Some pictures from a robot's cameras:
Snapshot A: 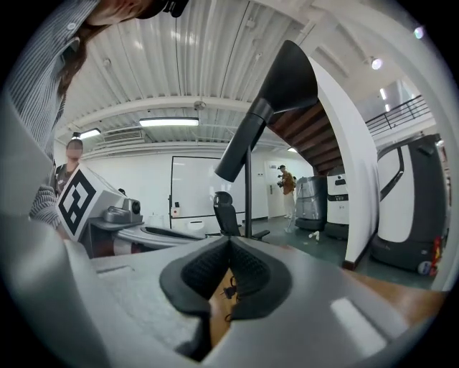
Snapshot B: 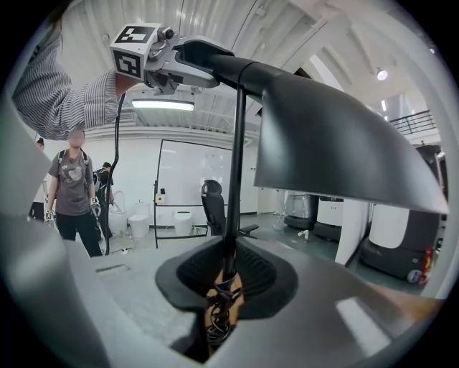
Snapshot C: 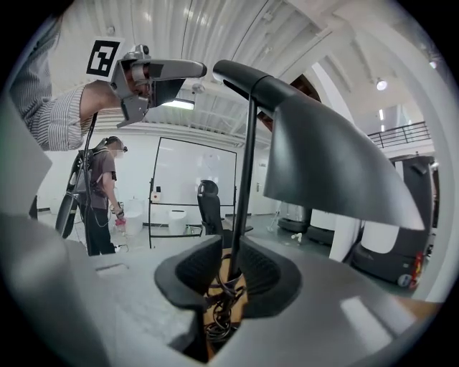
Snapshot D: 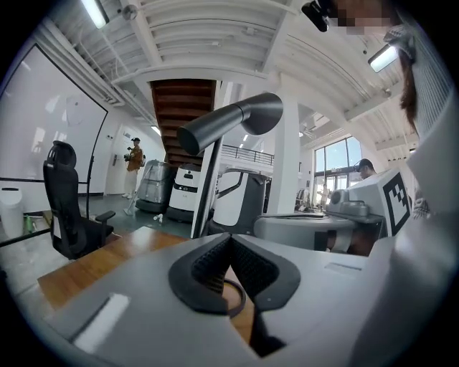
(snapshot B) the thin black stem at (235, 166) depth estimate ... 11 centimeters
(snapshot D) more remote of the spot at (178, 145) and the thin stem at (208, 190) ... the spot at (178, 145)
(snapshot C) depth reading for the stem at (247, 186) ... 11 centimeters
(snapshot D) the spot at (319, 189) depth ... 599 centimeters
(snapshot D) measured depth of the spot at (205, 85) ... 151 centimeters
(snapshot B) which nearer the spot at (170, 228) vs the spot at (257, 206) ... the spot at (170, 228)
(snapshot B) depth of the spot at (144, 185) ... 241 centimeters
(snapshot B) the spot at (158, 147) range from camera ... 260 centimeters
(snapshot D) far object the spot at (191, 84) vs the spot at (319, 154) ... the spot at (319, 154)
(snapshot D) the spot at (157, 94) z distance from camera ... 159 centimeters
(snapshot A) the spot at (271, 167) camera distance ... 368 centimeters
